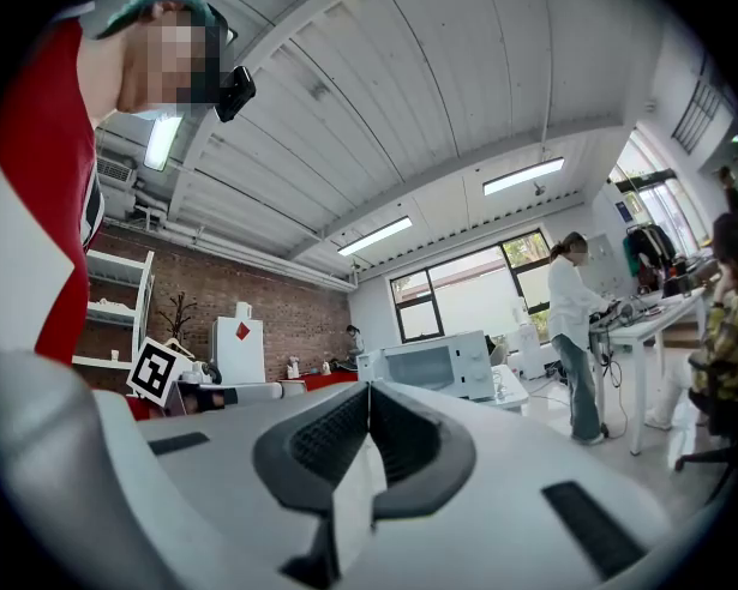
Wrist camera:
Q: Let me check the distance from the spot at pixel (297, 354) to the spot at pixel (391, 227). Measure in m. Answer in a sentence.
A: In the real scene, the spot at pixel (297, 354) and the spot at pixel (391, 227) are separated by 2.45 meters, point to point.
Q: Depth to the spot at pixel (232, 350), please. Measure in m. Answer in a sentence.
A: The camera sees the spot at pixel (232, 350) at a depth of 1.53 meters.
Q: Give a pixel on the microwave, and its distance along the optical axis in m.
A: (443, 363), 0.68 meters
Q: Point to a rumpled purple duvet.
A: I can't answer that: there isn't a rumpled purple duvet in the photo.
